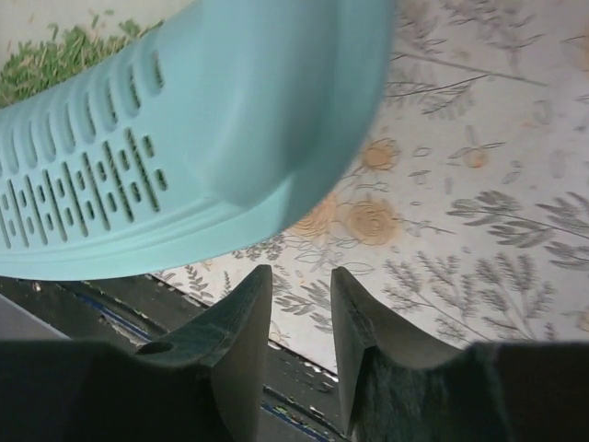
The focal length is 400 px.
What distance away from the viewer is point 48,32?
0.918 feet

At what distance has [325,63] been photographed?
11.0 centimetres

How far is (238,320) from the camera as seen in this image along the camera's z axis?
91 millimetres

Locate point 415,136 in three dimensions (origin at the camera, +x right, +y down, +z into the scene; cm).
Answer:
(6.1, -4.3, 20.1)

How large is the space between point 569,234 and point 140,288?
0.298 metres

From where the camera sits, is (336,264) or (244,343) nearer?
(244,343)

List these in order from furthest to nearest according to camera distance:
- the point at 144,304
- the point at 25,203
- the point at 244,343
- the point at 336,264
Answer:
1. the point at 144,304
2. the point at 336,264
3. the point at 25,203
4. the point at 244,343

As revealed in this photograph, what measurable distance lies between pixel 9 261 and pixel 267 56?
180 millimetres

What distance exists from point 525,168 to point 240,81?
14.6cm

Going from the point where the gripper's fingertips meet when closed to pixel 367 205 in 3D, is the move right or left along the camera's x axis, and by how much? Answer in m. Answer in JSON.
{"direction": "right", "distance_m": 0.039}

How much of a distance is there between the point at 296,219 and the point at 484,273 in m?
0.125

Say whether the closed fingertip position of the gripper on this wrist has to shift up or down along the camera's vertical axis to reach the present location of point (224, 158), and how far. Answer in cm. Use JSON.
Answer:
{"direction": "up", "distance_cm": 3.8}

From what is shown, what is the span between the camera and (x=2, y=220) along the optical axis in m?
0.191

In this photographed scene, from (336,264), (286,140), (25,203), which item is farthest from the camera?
(336,264)

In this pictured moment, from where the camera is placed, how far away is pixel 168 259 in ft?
0.526

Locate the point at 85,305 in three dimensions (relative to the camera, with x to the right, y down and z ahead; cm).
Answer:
(-19.0, 7.7, 36.2)

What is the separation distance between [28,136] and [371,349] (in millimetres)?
174

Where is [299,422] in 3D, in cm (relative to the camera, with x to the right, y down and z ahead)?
(0.4, 15.2, 29.8)

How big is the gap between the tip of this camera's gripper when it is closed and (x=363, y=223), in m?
0.089

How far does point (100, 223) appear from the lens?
0.523 feet

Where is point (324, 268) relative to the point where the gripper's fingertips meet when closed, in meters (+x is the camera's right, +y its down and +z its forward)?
(0.016, 0.010, 0.099)

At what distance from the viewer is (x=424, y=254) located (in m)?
0.218

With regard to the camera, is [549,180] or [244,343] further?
[549,180]

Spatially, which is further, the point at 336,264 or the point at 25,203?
the point at 336,264

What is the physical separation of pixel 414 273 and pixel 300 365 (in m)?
0.112

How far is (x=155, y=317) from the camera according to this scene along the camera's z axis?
331 mm

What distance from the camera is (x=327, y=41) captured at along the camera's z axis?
0.357ft
